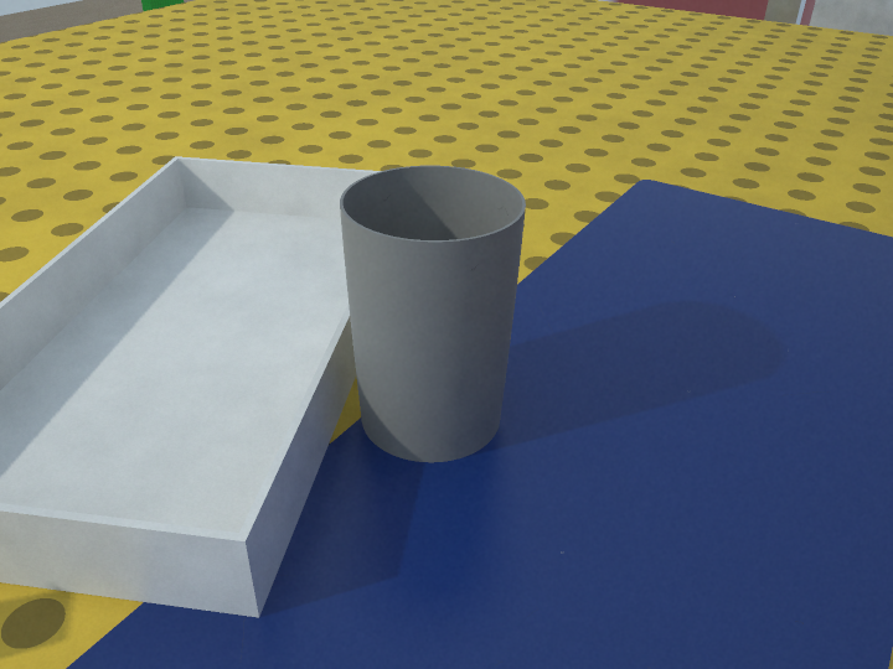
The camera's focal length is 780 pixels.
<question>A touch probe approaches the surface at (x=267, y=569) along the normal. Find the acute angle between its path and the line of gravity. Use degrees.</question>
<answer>90</answer>
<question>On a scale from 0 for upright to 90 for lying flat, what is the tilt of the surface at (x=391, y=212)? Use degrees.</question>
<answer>2</answer>
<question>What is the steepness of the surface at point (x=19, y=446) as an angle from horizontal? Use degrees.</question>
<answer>0</answer>
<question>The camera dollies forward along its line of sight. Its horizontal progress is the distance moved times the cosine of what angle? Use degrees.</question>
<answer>34</answer>
